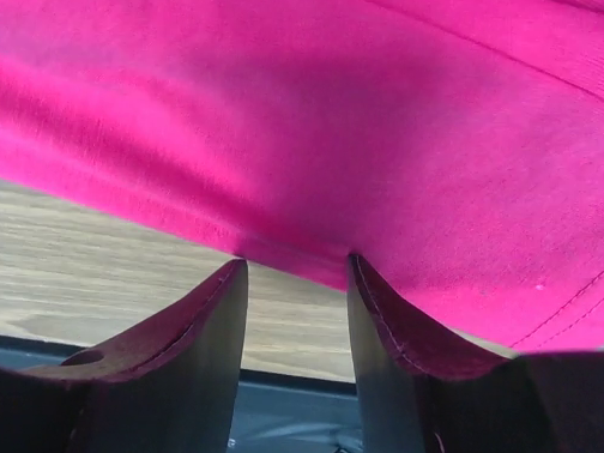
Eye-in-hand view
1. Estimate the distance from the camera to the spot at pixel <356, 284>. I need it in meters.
0.118 m.
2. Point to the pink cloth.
<346, 72>
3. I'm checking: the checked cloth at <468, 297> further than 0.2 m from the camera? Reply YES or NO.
Not in this picture.
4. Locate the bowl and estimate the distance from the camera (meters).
Not in the image.
